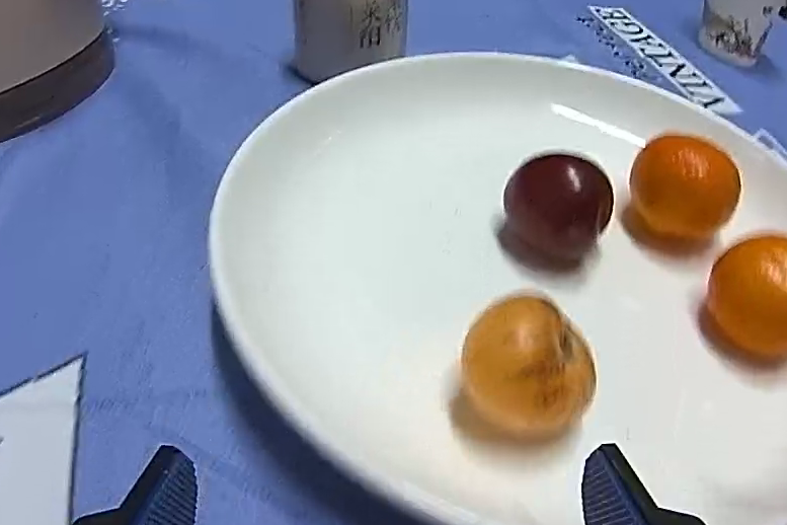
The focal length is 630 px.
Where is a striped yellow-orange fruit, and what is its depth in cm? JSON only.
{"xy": [528, 367], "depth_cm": 15.7}
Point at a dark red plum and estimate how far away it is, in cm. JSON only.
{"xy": [558, 205], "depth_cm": 21.1}
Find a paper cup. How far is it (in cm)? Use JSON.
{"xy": [743, 17], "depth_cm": 38.6}
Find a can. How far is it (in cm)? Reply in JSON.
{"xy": [350, 2], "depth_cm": 29.7}
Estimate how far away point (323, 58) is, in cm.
32.3
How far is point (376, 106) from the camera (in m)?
0.28
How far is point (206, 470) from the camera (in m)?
0.17
